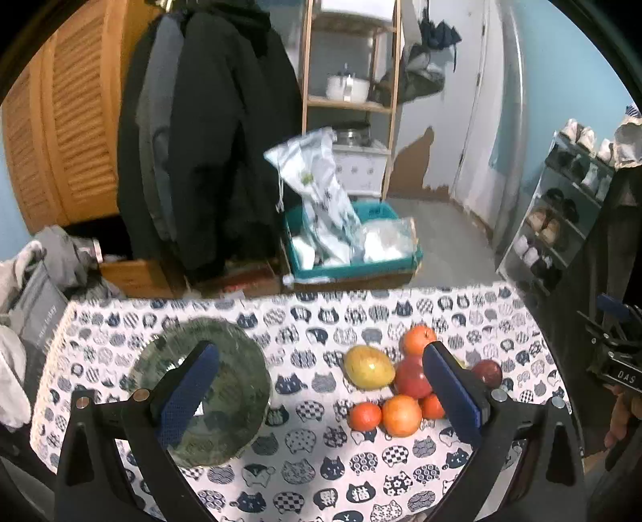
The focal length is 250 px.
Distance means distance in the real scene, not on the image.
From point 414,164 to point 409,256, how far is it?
1289mm

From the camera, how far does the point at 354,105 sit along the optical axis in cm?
63.8

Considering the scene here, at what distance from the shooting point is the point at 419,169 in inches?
63.13

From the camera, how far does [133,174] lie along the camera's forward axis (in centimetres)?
44.9

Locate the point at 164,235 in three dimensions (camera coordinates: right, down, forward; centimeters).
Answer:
(-41.8, -9.6, 56.9)

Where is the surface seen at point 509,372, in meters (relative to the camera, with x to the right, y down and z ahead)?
(0.392, 0.209, 0.361)

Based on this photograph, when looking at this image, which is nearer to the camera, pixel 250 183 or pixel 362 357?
pixel 362 357

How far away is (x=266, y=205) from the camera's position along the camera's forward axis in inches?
24.31

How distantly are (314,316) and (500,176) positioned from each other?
1722mm

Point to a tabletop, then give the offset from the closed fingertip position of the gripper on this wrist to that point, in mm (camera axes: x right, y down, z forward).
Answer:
(304, 474), offset (-18, 225, 106)

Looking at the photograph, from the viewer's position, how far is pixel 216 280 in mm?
837

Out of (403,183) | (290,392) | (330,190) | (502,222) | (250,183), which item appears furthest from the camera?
(403,183)

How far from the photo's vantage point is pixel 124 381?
311 millimetres

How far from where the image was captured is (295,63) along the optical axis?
715mm

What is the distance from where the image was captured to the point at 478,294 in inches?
19.54

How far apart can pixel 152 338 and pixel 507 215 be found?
176.9 centimetres

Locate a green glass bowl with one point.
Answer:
[232,386]

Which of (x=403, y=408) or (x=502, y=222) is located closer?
(x=403, y=408)

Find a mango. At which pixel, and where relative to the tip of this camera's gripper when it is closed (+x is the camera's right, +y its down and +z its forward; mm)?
[368, 367], offset (69, 100, 192)

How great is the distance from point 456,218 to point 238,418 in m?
1.838
